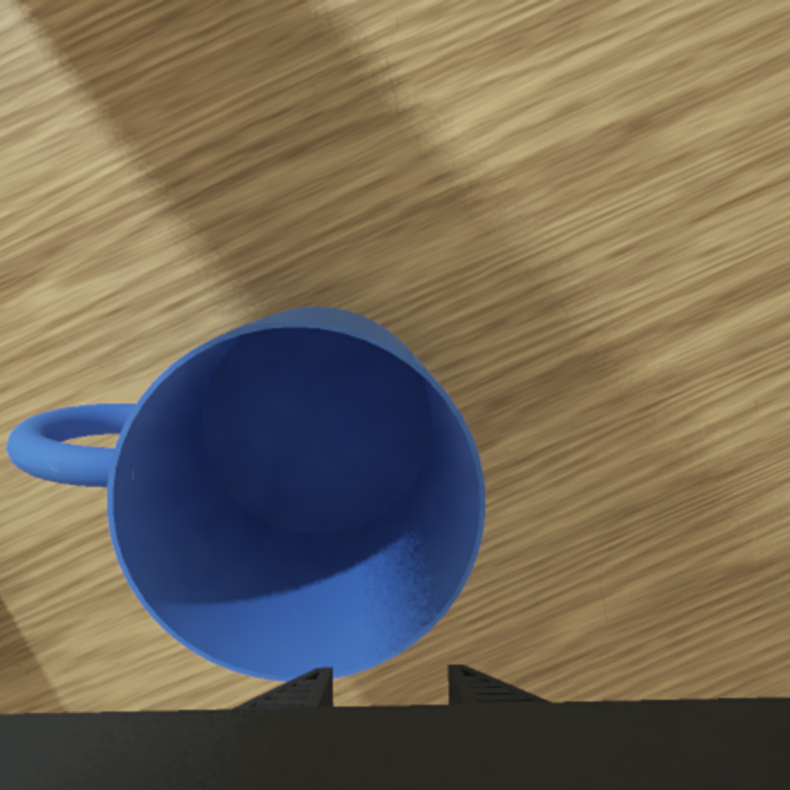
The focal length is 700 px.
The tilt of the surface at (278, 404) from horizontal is 0°.
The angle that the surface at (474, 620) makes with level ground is 0°.
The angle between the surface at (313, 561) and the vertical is 1°.
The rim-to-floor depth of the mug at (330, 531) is 9.1 centimeters.
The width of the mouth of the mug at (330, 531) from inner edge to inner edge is 8.4 centimeters.
